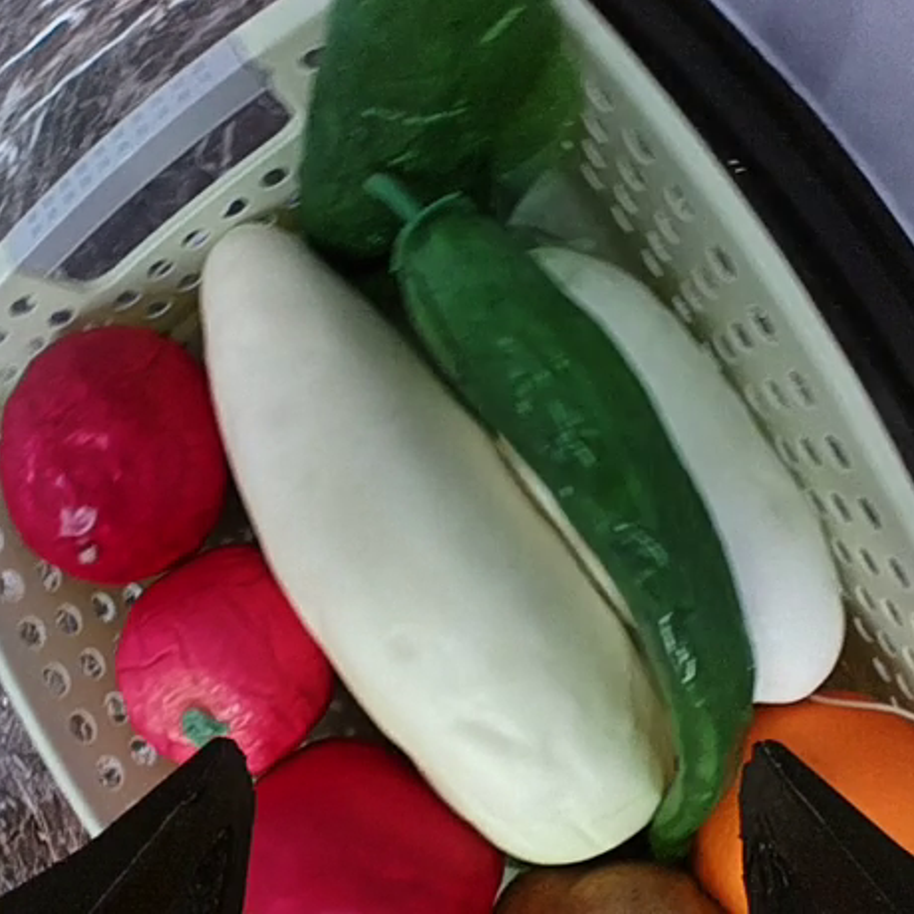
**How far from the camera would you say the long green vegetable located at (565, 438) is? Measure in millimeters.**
119

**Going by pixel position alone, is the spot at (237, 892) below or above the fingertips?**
Below

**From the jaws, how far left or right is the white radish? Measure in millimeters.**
18 to the left

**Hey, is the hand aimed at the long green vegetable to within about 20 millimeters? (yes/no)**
No

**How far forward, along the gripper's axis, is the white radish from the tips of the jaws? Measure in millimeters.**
58

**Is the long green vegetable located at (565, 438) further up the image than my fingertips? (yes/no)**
Yes

